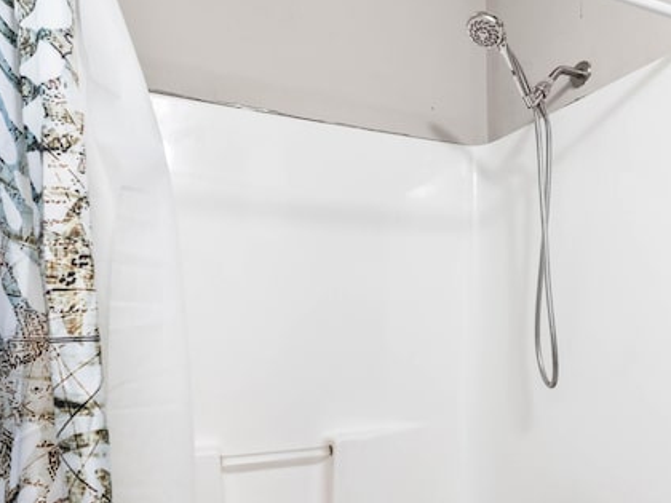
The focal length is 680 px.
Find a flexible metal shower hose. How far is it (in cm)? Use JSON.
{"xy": [543, 249], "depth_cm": 156.0}
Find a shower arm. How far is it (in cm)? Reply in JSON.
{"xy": [550, 80], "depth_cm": 152.1}
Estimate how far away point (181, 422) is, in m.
0.97
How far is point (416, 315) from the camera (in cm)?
176.4
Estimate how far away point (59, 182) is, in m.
0.86
